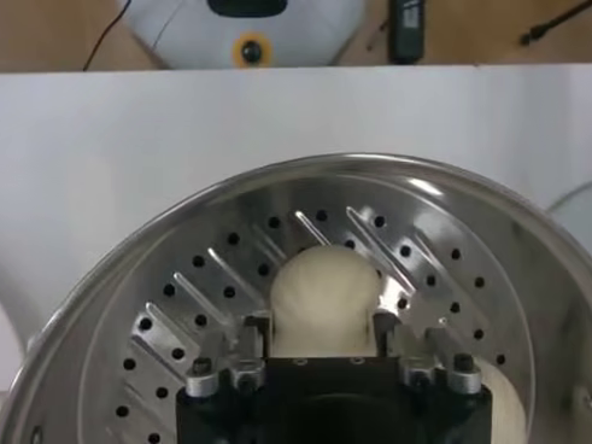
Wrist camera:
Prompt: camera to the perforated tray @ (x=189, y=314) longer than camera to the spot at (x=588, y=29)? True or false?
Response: False.

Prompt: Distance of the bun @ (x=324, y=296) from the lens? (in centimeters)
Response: Estimated at 22.6 centimeters.

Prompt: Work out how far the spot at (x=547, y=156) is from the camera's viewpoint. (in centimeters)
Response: It's about 41.3 centimeters away.

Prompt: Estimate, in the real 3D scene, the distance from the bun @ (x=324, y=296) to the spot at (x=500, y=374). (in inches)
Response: Estimated: 4.9 inches.

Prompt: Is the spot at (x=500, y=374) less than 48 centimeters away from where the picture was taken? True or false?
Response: True.

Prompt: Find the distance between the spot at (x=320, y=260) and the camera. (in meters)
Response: Approximately 0.236 meters.

